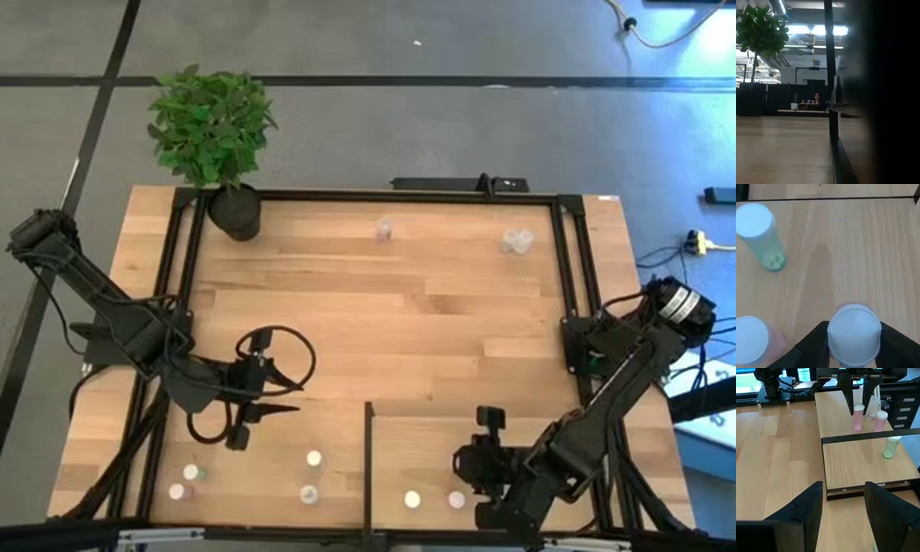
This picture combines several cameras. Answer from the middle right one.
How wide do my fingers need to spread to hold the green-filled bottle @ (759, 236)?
~2.5 cm
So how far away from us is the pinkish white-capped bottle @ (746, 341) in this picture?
~10.9 cm
